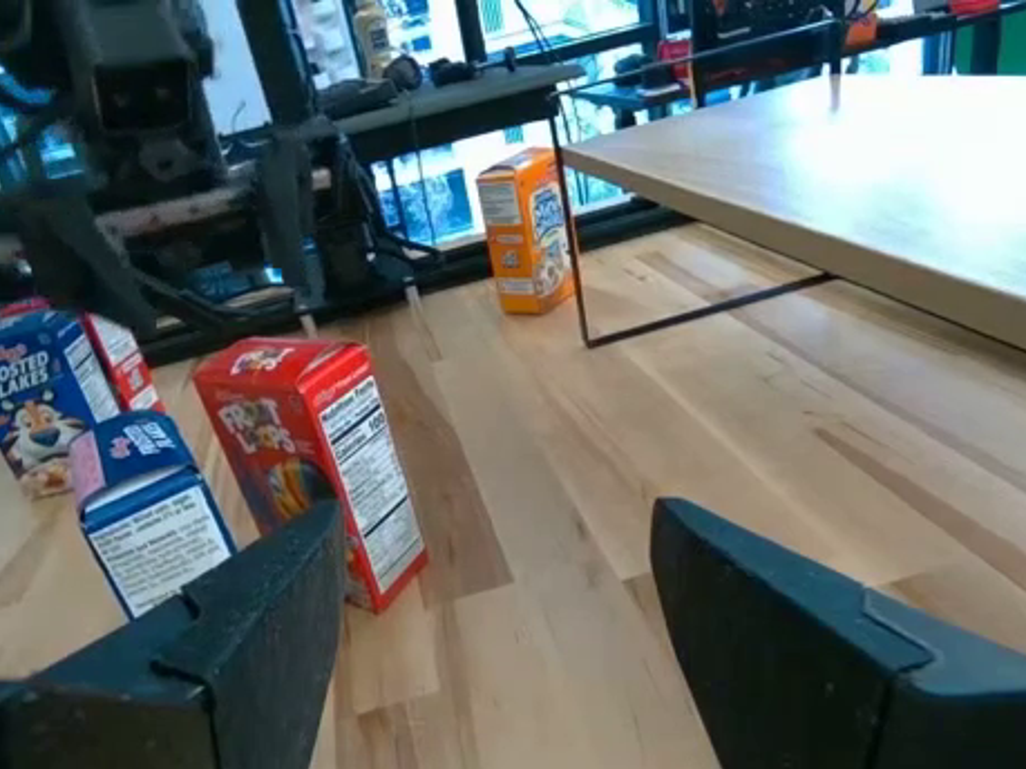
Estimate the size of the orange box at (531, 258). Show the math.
True size ≈ 12.8 cm
Edge pixels: (515, 158), (541, 312)
Size in pixels = √((541 - 515)² + (312 - 158)²) = 156 px
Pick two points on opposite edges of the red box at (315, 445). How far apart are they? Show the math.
True size ≈ 13.4 cm
Edge pixels: (268, 339), (386, 604)
Size in pixels = √((386 - 268)² + (604 - 339)²) = 290 px
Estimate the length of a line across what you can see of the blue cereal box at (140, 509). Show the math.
True size ≈ 3.9 cm
Edge pixels: (85, 537), (201, 479)
Size in pixels = √((201 - 85)² + (537 - 479)²) = 130 px
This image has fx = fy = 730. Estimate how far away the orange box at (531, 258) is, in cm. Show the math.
Depth = focal length · true size / size in pixels = 730 · 12.8 / 156 = 59.9 cm
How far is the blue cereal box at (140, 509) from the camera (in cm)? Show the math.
Depth = focal length · true size / size in pixels = 730 · 3.9 / 130 = 21.9 cm
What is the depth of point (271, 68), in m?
0.64
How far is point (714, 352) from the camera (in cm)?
49.6
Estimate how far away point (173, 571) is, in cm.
24.3
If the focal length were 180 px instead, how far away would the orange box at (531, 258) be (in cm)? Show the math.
Depth = focal length · true size / size in pixels = 180 · 12.8 / 156 = 14.8 cm
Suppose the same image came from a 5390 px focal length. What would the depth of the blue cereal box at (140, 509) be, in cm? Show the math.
Depth = focal length · true size / size in pixels = 5390 · 3.9 / 130 = 161.7 cm
